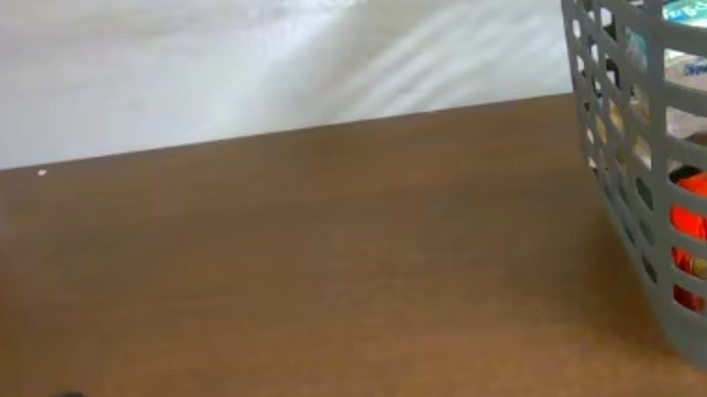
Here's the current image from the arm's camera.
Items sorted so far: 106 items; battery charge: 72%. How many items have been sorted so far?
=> So far, 106 items have been sorted.
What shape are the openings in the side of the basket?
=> Rounded, elongated slots.
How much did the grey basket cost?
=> Can't tell from the photo.
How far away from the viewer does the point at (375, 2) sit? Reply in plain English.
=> It's about 56.3 centimeters away.
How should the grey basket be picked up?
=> Grip its rim and keep it level.
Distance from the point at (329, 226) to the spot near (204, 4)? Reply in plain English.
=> About 26.2 centimeters.
